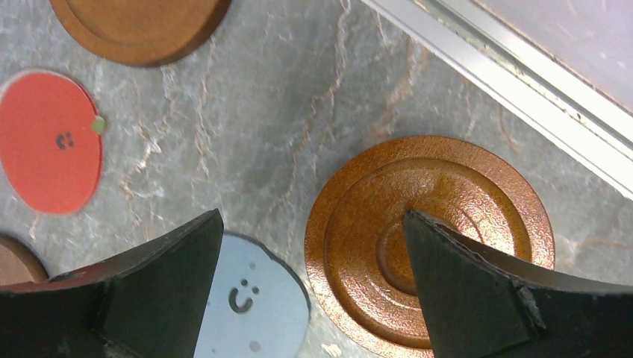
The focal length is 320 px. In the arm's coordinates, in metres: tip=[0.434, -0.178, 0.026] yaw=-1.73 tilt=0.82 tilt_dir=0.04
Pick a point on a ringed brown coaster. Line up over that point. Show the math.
Ringed brown coaster: pixel (436, 175)
Spot straight below the gripper: (315, 212)
Error right in the picture ~ 0.056 m
Error up in the picture ~ 0.019 m
Picture right, in the arm's axes = (cos(yaw), sin(yaw)) = (cos(-1.73), sin(-1.73)) = (-0.159, -0.987)
Picture up, in the arm's axes = (-sin(yaw), cos(yaw)) = (0.987, -0.159)
Move = error right * picture right + error up * picture up = 0.056 * (-0.159, -0.987) + 0.019 * (0.987, -0.159) = (0.010, -0.058) m
Goal = tip + move = (0.434, -0.178) + (0.010, -0.058) = (0.444, -0.236) m
Distance to move = sqrt(0.010**2 + (-0.058)**2) = 0.059 m
Lined up already (within 0.02 m)? 0.059 >= 0.02, so no
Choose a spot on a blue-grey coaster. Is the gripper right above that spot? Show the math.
Blue-grey coaster: pixel (256, 318)
Spot straight below the gripper: (315, 212)
Error right in the picture ~ -0.035 m
Error up in the picture ~ -0.063 m
Picture right, in the arm's axes = (cos(yaw), sin(yaw)) = (cos(-1.73), sin(-1.73)) = (-0.159, -0.987)
Picture up, in the arm's axes = (-sin(yaw), cos(yaw)) = (0.987, -0.159)
Move = error right * picture right + error up * picture up = -0.035 * (-0.159, -0.987) + (-0.063) * (0.987, -0.159) = (-0.057, 0.045) m
Goal = tip + move = (0.434, -0.178) + (-0.057, 0.045) = (0.377, -0.133) m
Distance to move = sqrt((-0.057)**2 + 0.045**2) = 0.073 m
Lined up (within 0.02 m)? 0.073 >= 0.02, so no
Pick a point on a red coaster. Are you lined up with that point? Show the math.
Red coaster: pixel (49, 141)
Spot straight below the gripper: (315, 212)
Error right in the picture ~ -0.166 m
Error up in the picture ~ 0.036 m
Picture right, in the arm's axes = (cos(yaw), sin(yaw)) = (cos(-1.73), sin(-1.73)) = (-0.159, -0.987)
Picture up, in the arm's axes = (-sin(yaw), cos(yaw)) = (0.987, -0.159)
Move = error right * picture right + error up * picture up = -0.166 * (-0.159, -0.987) + 0.036 * (0.987, -0.159) = (0.062, 0.158) m
Goal = tip + move = (0.434, -0.178) + (0.062, 0.158) = (0.496, -0.020) m
Distance to move = sqrt(0.062**2 + 0.158**2) = 0.170 m
Lined up (within 0.02 m)? 0.170 >= 0.02, so no
